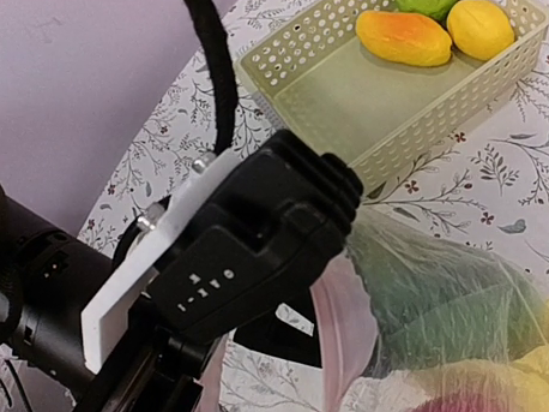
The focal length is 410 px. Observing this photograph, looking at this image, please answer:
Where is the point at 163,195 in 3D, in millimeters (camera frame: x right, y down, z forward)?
(-152, -16, 547)

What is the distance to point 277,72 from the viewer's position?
489 millimetres

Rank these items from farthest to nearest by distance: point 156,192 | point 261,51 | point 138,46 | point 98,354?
point 138,46 > point 156,192 > point 261,51 > point 98,354

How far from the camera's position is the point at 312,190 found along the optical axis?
78 millimetres

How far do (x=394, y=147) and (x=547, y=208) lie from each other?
16.1cm

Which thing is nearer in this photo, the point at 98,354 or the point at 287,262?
the point at 287,262

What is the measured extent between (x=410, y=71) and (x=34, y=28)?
0.50 meters

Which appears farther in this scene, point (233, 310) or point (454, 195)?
point (454, 195)

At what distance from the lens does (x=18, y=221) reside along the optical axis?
14.7cm

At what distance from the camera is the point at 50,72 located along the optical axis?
520 millimetres

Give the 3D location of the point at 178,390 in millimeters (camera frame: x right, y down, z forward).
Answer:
(-36, 66, 135)

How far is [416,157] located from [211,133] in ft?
0.91

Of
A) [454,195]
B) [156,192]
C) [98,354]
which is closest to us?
[98,354]

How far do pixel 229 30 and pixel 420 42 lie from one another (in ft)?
1.08

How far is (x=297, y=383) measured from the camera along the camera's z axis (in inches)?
14.91

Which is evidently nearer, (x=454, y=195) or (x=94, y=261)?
(x=94, y=261)

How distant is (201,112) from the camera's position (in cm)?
57.1

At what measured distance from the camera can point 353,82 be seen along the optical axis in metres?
0.47

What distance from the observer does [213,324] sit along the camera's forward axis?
98mm

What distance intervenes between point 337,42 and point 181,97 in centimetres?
25.1

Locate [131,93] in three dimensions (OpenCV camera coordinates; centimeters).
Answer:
(-24.0, -18.7, 63.8)

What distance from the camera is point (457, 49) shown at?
423 mm
